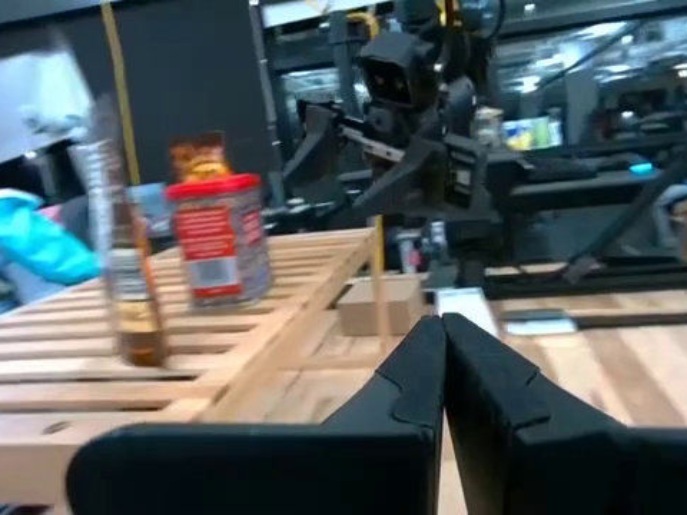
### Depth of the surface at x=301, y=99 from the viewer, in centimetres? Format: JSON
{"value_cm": 41.9}

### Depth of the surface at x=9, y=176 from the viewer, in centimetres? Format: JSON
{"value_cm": 391.8}

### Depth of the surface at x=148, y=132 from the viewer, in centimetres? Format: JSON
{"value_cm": 355.7}

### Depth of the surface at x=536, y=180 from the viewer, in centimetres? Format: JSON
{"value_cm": 112.3}

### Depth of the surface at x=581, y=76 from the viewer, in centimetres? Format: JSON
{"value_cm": 347.9}

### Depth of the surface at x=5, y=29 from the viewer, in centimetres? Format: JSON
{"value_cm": 371.3}

